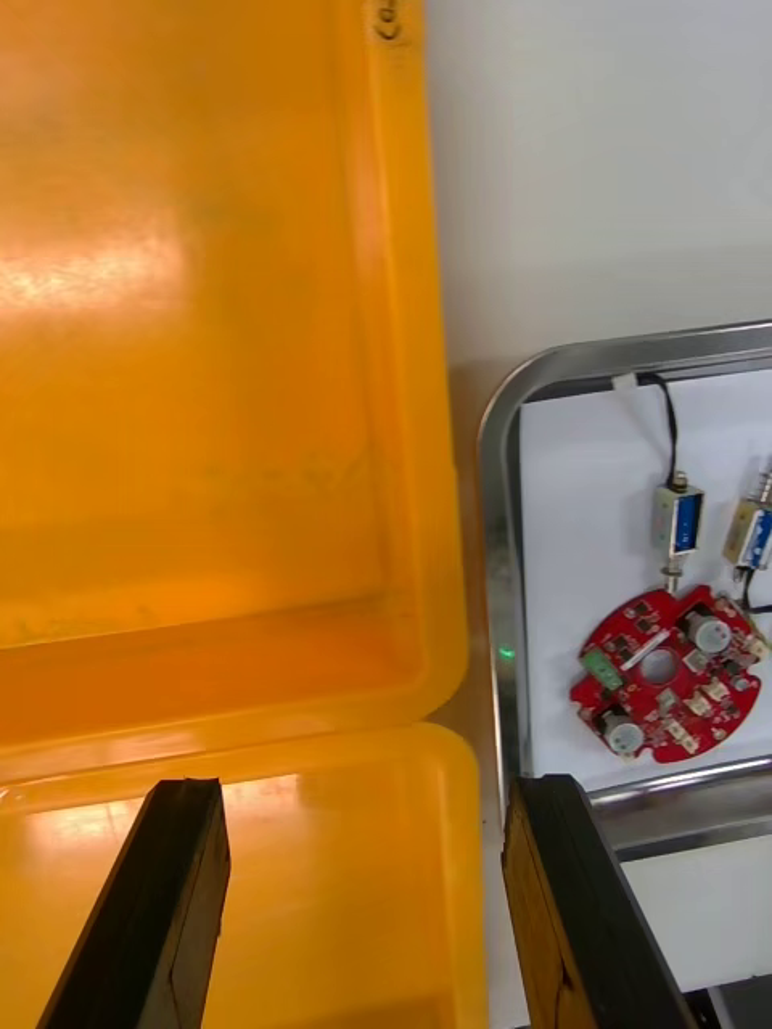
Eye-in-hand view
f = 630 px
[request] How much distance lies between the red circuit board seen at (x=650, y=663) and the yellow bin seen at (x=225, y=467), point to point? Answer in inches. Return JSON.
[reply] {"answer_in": 8.9}
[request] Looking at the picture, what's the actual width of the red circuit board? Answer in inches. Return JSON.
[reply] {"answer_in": 3.6}
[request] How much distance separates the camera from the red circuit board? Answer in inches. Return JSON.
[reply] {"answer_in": 12.3}
